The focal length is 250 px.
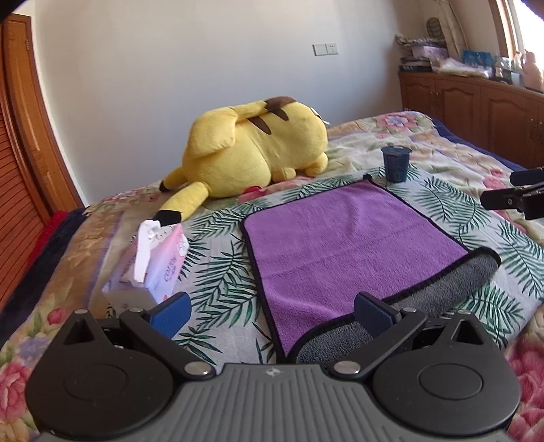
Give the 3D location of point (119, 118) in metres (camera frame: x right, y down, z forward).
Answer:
(-0.998, -0.754, 1.276)

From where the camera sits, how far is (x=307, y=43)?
1278 mm

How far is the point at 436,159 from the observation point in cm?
59.8

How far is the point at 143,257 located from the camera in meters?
0.30

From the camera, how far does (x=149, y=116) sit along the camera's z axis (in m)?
1.33

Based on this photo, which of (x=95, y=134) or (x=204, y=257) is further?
(x=95, y=134)

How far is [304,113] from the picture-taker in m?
0.59

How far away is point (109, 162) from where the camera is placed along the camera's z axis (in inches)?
55.13

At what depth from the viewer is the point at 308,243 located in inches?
14.57

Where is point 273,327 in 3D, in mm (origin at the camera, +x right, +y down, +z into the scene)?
(-2, 98, 261)

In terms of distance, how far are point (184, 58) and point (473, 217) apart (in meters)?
1.62

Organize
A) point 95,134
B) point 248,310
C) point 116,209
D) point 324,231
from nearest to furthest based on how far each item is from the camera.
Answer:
point 248,310, point 324,231, point 116,209, point 95,134

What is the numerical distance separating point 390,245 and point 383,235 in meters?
0.02

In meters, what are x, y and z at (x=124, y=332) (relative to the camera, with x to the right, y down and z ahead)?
(-0.059, 0.038, 0.081)

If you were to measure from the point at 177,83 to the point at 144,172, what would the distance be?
63.1 cm

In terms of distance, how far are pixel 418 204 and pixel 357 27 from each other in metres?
1.65

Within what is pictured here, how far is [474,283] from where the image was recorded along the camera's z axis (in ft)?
0.73

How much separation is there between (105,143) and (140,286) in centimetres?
157.7

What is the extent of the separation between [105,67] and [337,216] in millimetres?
1692

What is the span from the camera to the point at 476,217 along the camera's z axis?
0.34 m

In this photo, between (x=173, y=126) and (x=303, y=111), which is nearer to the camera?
(x=303, y=111)

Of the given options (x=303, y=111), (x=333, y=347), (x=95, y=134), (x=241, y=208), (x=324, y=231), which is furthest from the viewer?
(x=95, y=134)
